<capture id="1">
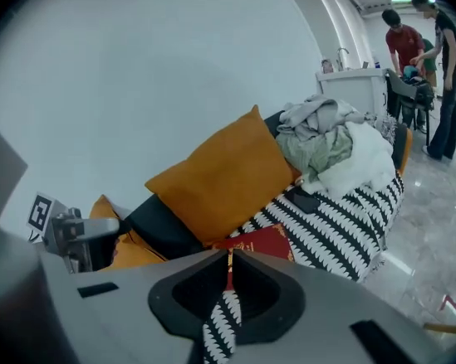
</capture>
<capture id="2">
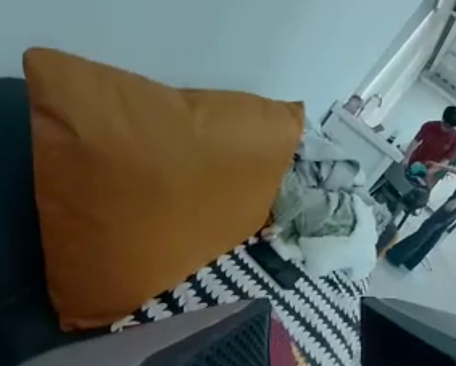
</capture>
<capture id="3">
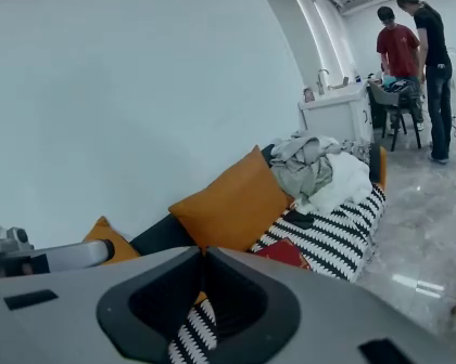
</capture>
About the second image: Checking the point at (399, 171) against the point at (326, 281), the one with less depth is the point at (326, 281).
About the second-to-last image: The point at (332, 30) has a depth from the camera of 27.7 inches.
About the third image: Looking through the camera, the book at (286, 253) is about 23.8 inches away.
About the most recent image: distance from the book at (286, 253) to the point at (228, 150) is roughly 23.9 inches
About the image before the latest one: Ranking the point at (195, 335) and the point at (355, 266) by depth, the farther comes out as the point at (355, 266).
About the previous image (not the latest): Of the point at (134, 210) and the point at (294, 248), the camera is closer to the point at (134, 210).
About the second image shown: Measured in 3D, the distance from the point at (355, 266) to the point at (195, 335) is 29.7 inches.
